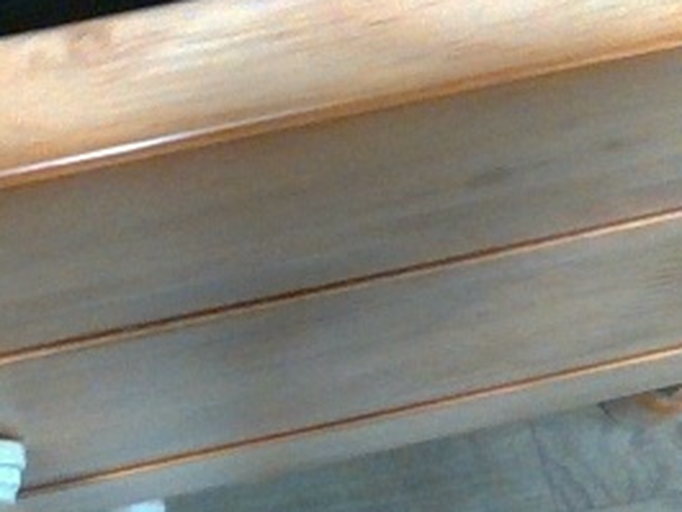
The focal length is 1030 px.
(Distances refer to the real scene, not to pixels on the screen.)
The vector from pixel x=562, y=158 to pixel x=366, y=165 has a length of 2cm.
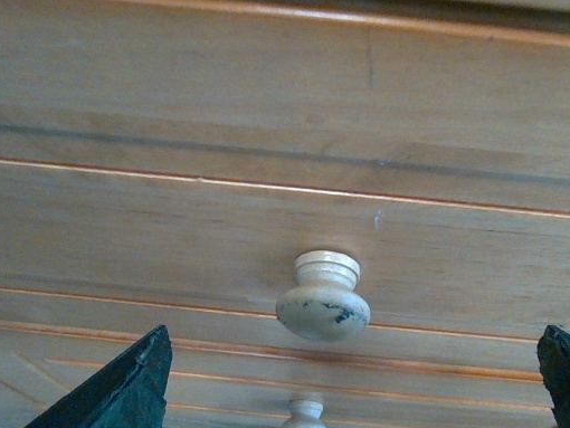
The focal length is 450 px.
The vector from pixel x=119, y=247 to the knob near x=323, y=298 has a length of 6cm.
